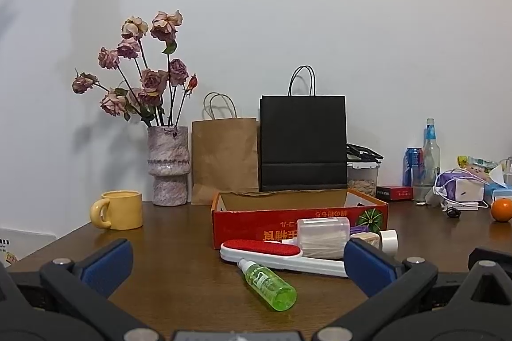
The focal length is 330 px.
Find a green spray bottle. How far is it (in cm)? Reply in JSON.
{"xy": [269, 284], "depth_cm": 36.3}
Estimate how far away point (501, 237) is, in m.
0.501
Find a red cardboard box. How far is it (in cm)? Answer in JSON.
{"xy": [242, 226], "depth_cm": 56.1}
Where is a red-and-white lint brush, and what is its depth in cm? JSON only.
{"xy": [277, 255], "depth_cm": 46.4}
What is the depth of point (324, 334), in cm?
6.0
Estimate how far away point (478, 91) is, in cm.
100.5
